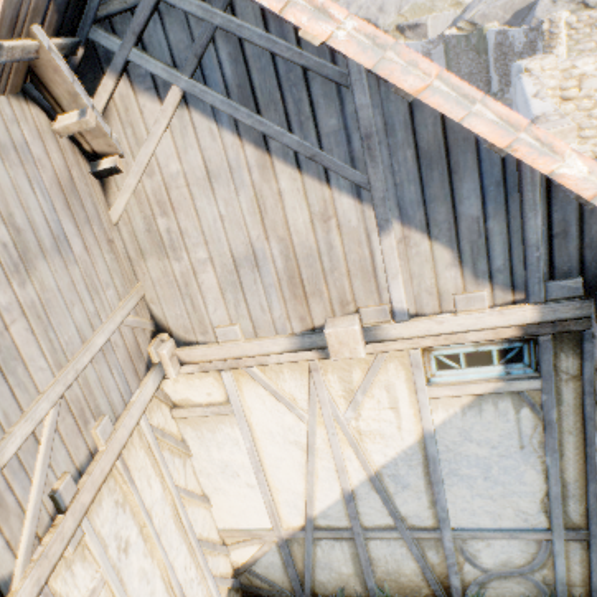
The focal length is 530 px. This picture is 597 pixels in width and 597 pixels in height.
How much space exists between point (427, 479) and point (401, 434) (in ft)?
1.56

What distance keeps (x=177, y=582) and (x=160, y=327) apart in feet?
6.49

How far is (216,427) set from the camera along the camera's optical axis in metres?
4.44

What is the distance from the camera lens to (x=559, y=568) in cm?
460

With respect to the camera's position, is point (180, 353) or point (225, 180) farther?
point (180, 353)

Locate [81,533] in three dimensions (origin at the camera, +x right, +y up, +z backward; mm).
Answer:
(-1279, -1379, -2955)

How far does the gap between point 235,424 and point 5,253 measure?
2.50m

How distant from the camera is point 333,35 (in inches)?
85.2

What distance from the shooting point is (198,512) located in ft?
15.3

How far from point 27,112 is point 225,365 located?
2.25 metres

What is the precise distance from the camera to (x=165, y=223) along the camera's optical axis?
3541 millimetres

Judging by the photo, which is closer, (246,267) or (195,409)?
(246,267)

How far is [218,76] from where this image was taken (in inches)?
121

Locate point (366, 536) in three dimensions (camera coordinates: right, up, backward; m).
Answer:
(0.55, -2.05, -4.75)

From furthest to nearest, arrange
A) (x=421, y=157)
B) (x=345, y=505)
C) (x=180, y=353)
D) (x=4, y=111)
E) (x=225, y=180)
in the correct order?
(x=345, y=505) > (x=180, y=353) > (x=225, y=180) > (x=421, y=157) > (x=4, y=111)

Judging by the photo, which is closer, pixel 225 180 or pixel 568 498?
pixel 225 180

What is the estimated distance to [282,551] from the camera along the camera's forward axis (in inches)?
196

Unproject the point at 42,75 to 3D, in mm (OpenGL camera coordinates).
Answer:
(-1445, 1259, -2754)

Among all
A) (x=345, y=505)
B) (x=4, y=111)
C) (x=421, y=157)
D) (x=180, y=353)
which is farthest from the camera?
(x=345, y=505)

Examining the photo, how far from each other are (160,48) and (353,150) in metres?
1.30

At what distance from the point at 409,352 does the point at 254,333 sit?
3.57ft

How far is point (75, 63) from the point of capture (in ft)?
10.1

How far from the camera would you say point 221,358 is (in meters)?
3.94
